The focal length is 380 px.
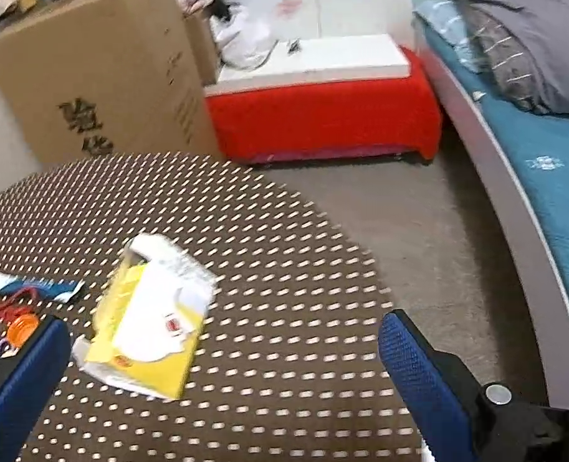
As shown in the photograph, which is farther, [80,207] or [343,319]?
[80,207]

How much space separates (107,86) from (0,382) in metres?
0.872

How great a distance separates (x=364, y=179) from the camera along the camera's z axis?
4.458 feet

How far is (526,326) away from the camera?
895mm

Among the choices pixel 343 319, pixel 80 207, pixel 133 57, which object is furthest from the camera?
pixel 133 57

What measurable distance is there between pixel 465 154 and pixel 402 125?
13.81 inches

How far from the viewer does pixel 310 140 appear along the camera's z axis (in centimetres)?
130.0

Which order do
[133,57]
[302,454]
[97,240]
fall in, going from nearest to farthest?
1. [302,454]
2. [97,240]
3. [133,57]

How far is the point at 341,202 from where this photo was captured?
51.29 inches

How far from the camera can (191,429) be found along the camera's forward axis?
19.9 centimetres

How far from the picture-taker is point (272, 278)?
0.270 metres

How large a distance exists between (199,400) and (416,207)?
1.162 metres

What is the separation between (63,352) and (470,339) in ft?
3.376

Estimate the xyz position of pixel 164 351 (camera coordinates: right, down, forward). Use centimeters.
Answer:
(-7.0, 7.4, 21.6)

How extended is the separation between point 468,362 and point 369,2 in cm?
124.9

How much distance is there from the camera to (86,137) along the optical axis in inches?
34.64

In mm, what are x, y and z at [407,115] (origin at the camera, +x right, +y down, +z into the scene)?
(426, -379, 1209)

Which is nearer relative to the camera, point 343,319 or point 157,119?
point 343,319

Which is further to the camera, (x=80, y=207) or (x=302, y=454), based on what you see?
(x=80, y=207)

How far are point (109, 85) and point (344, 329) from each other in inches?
31.52

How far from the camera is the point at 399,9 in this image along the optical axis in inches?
49.28

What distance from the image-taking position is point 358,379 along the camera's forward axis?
0.693ft

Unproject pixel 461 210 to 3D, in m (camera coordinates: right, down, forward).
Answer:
(0.605, -0.060, 1.205)
